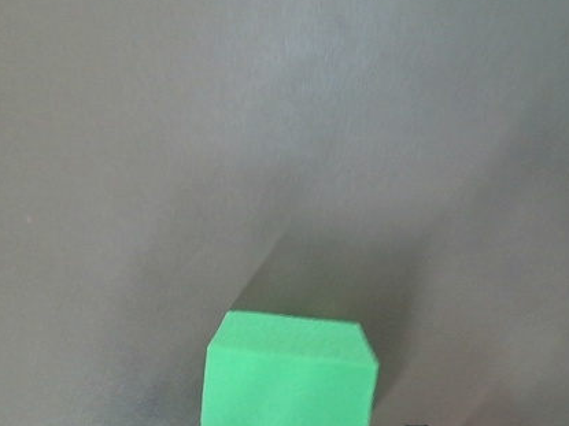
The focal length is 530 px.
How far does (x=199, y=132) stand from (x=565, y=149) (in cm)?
15.9

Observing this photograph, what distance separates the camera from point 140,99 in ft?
0.771

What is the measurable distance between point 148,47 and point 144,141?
41mm

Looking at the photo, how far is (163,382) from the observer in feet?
0.803

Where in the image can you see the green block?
(285, 418)

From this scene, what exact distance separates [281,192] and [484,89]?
98mm

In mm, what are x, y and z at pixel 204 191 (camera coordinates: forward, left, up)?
(237, 35, 10)

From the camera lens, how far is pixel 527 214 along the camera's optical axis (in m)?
0.233

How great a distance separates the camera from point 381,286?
0.238 metres

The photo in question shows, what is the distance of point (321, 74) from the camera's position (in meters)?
0.232

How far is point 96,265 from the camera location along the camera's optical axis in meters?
0.241

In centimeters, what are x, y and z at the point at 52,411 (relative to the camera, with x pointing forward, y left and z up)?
(24.7, 11.1, -9.5)

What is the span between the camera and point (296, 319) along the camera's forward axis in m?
0.236

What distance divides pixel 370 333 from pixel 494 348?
0.186 ft

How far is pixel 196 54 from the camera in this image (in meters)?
0.233
